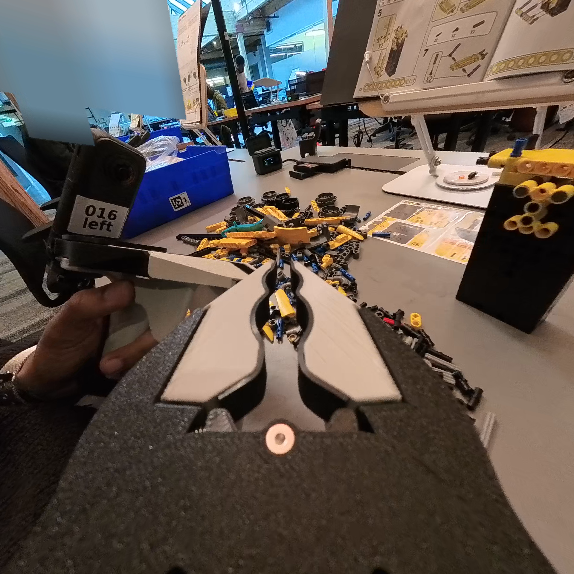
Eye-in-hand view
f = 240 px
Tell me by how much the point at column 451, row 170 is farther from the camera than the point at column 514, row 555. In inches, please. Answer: roughly 16.0 inches
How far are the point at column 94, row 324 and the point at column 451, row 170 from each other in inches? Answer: roughly 22.6 inches
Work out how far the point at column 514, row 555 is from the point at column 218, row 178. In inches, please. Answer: roughly 24.6 inches
